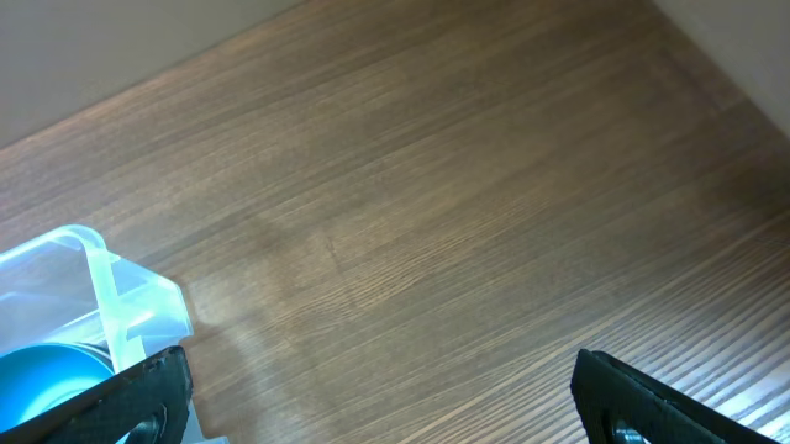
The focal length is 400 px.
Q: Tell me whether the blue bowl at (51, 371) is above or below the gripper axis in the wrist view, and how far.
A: 19.6 cm down.
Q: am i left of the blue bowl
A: No.
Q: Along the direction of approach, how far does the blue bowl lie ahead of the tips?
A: Roughly 18.9 cm.
